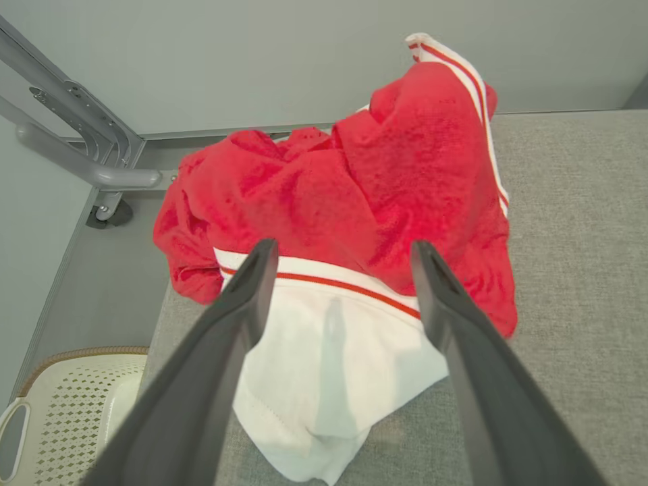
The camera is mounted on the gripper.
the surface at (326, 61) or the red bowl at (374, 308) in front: no red bowl in view
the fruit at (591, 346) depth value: can't see any fruit
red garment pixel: (341, 196)
